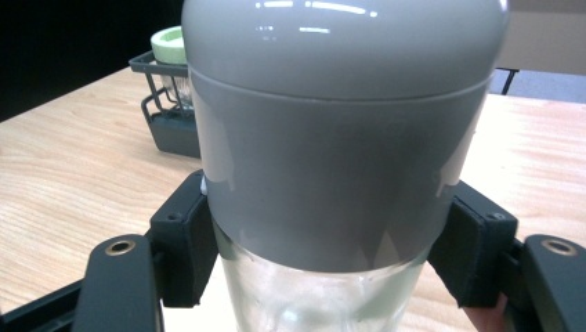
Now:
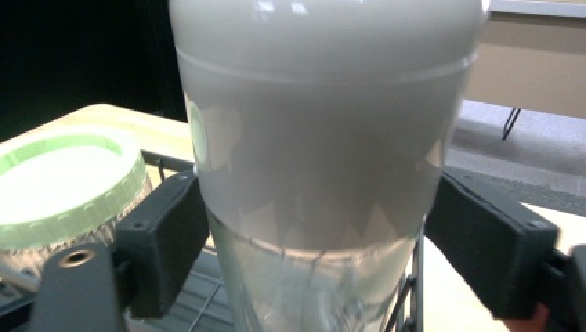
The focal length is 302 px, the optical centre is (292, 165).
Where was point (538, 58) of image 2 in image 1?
[526, 19]
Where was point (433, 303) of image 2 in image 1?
hidden
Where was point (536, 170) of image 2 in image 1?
hidden
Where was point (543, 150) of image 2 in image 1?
hidden
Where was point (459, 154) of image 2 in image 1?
hidden
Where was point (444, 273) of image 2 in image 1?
hidden
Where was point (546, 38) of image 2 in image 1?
out of view
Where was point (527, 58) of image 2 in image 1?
[515, 20]
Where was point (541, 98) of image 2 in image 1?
[530, 57]
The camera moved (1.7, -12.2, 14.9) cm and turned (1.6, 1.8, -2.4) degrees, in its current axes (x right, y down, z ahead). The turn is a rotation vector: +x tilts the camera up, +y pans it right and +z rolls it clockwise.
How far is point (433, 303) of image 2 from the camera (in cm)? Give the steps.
Match in image 1: hidden, so can't triangulate
Depth ≈ 21.5 cm
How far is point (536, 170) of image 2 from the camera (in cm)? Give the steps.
Match in image 1: hidden, so can't triangulate
Depth ≈ 145.6 cm
